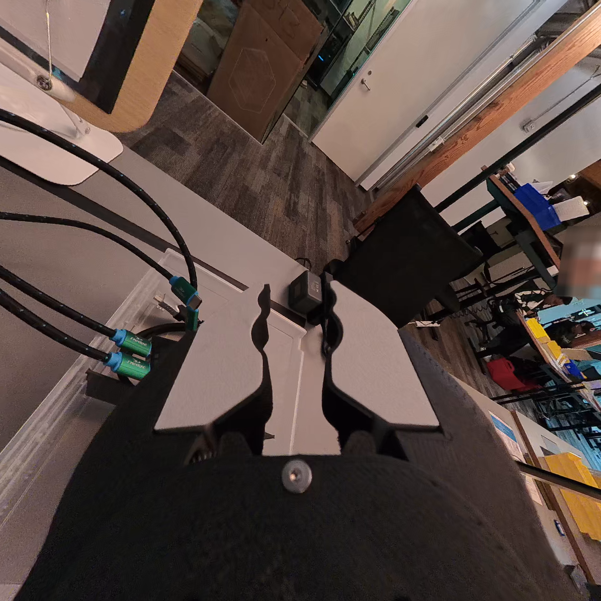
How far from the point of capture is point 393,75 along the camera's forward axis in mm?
2981

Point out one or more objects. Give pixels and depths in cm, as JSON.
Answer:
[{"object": "black switch", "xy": [97, 385], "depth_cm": 23.3}, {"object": "black chair", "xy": [406, 254], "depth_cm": 80.6}, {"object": "black power adapter", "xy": [305, 295], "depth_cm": 49.7}, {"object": "white table", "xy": [228, 240], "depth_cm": 50.5}]

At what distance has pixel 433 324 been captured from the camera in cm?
249.8

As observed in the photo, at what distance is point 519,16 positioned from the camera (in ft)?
8.489

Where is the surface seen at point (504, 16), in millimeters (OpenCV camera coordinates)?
(2095, -2923, 2595)

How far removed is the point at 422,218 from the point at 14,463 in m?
0.858

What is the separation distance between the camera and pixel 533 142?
1.282 meters

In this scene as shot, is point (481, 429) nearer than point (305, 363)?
Yes

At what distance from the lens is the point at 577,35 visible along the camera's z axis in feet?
5.713

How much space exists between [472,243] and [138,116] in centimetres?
290.0

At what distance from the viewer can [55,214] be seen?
12.75 inches

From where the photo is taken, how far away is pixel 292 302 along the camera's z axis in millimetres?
523

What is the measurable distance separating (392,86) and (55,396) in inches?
162.63

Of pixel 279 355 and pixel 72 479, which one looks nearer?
pixel 72 479

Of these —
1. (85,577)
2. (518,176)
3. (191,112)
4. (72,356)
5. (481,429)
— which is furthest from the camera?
(518,176)

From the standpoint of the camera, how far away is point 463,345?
11.700 ft

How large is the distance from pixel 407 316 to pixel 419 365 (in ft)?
3.317

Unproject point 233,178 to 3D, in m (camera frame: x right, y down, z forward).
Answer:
(-0.506, -0.918, 1.893)
